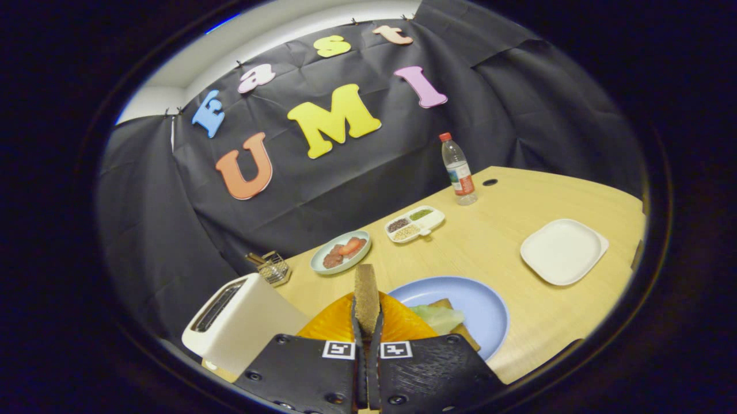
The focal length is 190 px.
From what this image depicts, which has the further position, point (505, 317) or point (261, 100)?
point (261, 100)

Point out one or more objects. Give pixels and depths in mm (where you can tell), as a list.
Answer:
- small wire rack (274,267)
- white square plate (563,251)
- orange plate (334,325): 86 mm
- white toaster (238,325)
- water bottle (459,171)
- blue plate (481,305): 185 mm

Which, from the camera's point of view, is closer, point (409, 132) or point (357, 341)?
point (357, 341)

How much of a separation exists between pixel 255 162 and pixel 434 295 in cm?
89.2

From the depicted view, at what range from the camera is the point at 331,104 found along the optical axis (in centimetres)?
69.8

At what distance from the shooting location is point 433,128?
0.761 metres

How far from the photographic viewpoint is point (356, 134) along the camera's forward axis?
2.455 feet

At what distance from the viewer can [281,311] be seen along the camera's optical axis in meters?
0.200

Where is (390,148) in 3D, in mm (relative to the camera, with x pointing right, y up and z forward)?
(71, 314, 771)

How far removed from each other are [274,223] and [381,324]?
2.734ft

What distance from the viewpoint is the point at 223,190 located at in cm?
69.1

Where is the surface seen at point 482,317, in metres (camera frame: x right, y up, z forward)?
(0.139, -0.157, 0.167)

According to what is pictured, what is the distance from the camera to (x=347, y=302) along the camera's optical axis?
11.9 cm

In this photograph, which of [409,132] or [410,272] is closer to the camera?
[410,272]

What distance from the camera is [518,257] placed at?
0.241 metres

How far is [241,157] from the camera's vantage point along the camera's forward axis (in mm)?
687

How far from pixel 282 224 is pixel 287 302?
63.7cm

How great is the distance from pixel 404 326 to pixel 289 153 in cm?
83.9
